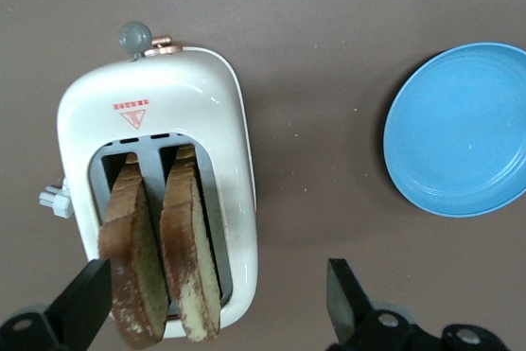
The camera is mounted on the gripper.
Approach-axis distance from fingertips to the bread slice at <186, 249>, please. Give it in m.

0.041 meters.

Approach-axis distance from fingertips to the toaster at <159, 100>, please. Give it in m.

0.086 meters.

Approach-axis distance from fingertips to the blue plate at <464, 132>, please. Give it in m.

0.259 meters.

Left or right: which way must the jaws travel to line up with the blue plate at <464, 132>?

For the blue plate at <464, 132>, it's right.

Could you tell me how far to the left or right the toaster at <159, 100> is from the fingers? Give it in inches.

Probably 1.8 inches to the left.

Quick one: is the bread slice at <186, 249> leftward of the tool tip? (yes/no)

Yes.

